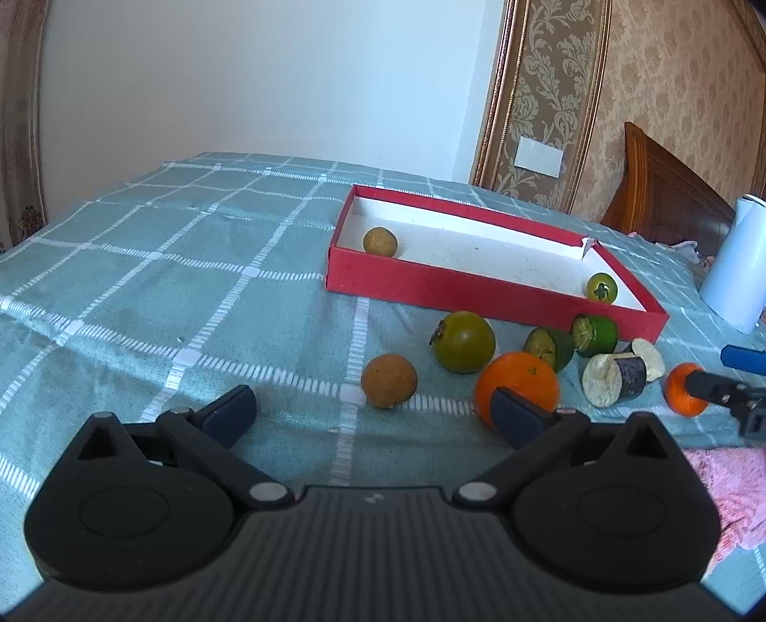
- What's the actual width across the small brown fruit seen at (389, 376), in cm? Reply in plain English.
- To grasp the small brown fruit seen at (389, 376), the gripper must open about 2.6 cm.
- Check which of the orange fruit seen at (522, 372) and the yellow-green fruit seen at (464, 338) is farther from the camera. Reply in plain English.
- Out of the orange fruit seen at (522, 372) and the yellow-green fruit seen at (464, 338), the one further from the camera is the yellow-green fruit.
- Can you tell how far the red box seen at (485, 262) is from the camera, in cm? Reply in plain English.
- Relative to the camera, the red box seen at (485, 262) sits at a depth of 34.7 cm.
